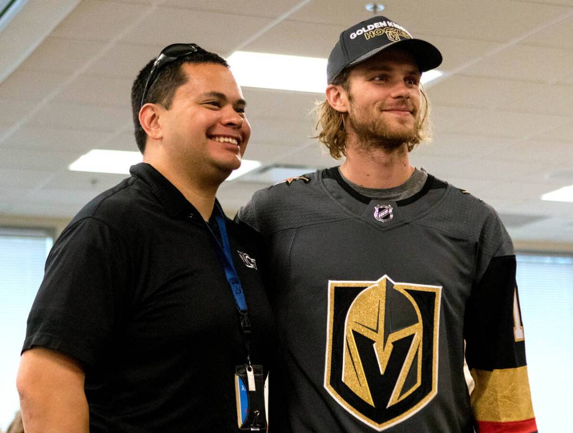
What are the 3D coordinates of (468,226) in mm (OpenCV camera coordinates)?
(436, 25, 2145)

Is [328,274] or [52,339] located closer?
[52,339]

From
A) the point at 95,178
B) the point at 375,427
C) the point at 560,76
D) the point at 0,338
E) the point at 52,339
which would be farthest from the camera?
the point at 0,338

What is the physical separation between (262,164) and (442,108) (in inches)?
83.6

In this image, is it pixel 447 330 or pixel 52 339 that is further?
pixel 447 330

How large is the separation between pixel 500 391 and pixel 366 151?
651 millimetres

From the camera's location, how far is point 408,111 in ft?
7.09

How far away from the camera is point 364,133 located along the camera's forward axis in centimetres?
220

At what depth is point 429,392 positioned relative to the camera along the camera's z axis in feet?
6.66

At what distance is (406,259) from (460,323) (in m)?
0.20

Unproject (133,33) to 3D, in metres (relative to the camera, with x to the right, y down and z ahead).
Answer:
(-0.84, -1.00, 4.91)

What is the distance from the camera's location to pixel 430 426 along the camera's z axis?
2.02 m

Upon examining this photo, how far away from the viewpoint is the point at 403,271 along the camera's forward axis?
206 centimetres

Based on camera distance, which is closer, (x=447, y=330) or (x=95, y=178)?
(x=447, y=330)

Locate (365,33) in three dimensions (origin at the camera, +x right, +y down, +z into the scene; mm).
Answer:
(192, -446, 2188)

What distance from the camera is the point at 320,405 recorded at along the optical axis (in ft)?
6.59

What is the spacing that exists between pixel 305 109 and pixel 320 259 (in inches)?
169

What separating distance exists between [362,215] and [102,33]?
3.20 m

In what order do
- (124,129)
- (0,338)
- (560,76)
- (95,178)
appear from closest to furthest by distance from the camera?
(560,76) < (124,129) < (95,178) < (0,338)

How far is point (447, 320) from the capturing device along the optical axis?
2082mm

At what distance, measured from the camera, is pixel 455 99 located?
20.1ft

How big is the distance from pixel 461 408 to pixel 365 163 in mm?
627

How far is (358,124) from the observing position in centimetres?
221
